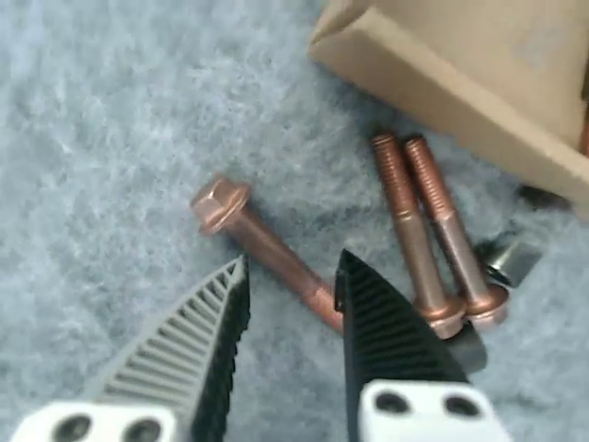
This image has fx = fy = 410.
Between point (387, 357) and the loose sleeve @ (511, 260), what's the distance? Best guess: 8.5cm.
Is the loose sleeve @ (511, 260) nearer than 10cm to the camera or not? No
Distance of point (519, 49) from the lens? The depth is 14.5cm.
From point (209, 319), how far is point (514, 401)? 13.2cm
